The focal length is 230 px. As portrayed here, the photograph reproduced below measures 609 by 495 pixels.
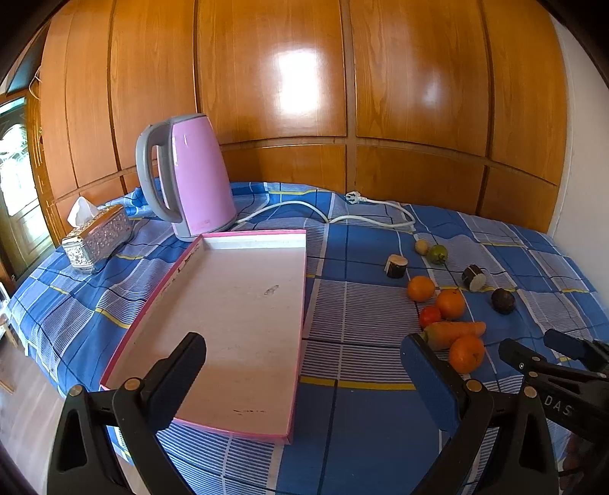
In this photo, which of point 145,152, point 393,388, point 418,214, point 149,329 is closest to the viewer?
point 393,388

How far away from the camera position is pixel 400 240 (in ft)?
1.28

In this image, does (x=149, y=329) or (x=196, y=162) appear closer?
(x=149, y=329)

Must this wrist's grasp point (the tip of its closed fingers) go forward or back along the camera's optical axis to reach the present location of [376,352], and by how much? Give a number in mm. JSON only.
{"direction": "forward", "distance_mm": 83}

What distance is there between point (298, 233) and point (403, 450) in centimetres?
31.2

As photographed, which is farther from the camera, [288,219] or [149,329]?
[288,219]

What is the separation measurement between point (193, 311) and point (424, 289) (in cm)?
28.6

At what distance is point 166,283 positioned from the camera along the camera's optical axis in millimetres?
277

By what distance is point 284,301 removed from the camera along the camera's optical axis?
0.28 m

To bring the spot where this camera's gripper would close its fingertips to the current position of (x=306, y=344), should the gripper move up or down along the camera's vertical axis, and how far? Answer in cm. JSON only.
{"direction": "down", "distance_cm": 4.4}

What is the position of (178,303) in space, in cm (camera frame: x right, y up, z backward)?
(-16.2, -5.0, -27.4)

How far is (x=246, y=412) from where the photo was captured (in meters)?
0.16

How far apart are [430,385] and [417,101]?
1.899 ft

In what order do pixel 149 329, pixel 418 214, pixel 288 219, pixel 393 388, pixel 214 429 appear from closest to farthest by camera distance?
1. pixel 214 429
2. pixel 393 388
3. pixel 149 329
4. pixel 288 219
5. pixel 418 214

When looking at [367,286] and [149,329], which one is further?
[367,286]

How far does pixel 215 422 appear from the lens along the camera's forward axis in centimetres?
15.2

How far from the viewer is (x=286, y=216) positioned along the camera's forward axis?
1.539 feet

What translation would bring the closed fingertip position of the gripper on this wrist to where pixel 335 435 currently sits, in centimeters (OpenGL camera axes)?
(2.6, -9.9, -1.6)

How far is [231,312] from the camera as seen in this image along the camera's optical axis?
26.3 centimetres

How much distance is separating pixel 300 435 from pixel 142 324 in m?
0.21

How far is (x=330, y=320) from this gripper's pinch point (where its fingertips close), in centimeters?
12.7

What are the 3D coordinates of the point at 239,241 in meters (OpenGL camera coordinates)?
(-0.103, 0.038, -0.377)

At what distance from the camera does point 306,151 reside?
517mm

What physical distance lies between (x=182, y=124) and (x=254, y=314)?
33.6 cm

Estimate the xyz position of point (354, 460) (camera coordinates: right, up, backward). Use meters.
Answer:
(0.039, -0.148, -0.127)

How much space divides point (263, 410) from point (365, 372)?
9.8 centimetres

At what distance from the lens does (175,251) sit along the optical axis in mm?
396
